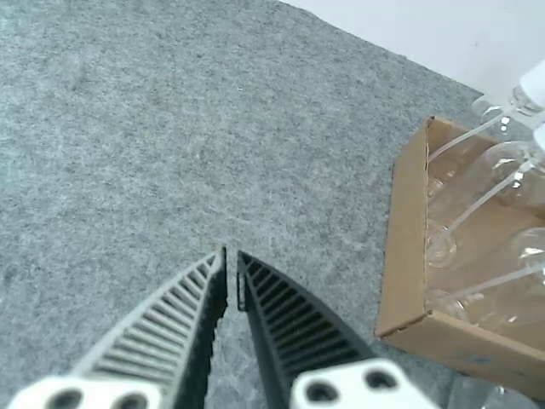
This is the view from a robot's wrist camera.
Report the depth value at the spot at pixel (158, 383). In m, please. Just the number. 0.077
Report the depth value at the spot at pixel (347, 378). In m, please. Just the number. 0.073
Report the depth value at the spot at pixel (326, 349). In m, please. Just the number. 0.088
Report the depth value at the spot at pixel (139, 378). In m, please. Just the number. 0.079
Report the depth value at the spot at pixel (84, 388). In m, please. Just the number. 0.069
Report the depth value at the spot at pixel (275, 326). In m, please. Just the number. 0.098
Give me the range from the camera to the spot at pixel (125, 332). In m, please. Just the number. 0.089
